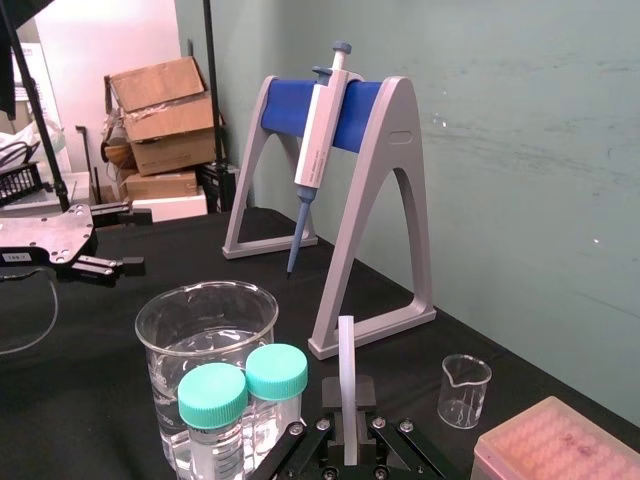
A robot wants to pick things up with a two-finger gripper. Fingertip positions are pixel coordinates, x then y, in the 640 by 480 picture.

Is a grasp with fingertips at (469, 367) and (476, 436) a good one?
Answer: Yes

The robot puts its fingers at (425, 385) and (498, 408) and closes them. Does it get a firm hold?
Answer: Yes

